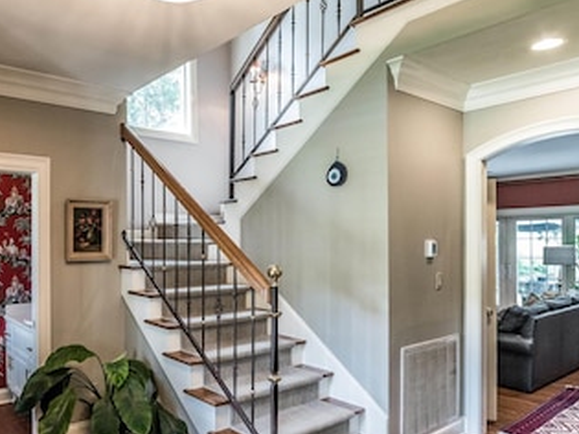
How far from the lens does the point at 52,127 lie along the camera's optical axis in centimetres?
317

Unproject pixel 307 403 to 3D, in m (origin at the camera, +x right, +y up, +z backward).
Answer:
(0.10, -1.27, -3.31)

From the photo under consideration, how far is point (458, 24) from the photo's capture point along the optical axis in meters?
2.89

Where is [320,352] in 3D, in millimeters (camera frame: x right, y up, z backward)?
(192, -992, -3594)

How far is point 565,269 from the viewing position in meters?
9.27

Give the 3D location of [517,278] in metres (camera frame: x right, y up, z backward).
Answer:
(3.94, -1.15, -9.77)

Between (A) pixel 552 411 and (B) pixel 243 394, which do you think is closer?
(B) pixel 243 394

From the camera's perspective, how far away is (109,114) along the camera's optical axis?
3.49 metres

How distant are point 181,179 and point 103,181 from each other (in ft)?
5.62

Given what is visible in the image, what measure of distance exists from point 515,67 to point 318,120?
1.31 metres

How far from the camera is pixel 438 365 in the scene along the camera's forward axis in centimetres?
373

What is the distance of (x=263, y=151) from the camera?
13.3 feet

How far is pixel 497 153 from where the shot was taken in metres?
4.08

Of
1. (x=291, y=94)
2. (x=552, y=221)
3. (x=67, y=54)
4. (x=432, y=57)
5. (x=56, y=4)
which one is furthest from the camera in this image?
(x=552, y=221)

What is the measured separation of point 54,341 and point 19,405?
0.49 meters

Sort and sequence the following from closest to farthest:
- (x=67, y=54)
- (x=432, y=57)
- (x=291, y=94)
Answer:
(x=67, y=54), (x=432, y=57), (x=291, y=94)

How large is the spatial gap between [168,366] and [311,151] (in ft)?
6.09

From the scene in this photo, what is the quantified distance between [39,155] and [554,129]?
11.7 ft

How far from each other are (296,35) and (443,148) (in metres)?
1.68

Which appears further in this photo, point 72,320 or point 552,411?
point 552,411

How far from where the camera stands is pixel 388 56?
10.6ft

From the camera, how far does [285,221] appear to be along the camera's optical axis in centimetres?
386

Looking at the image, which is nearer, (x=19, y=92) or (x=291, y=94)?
(x=19, y=92)
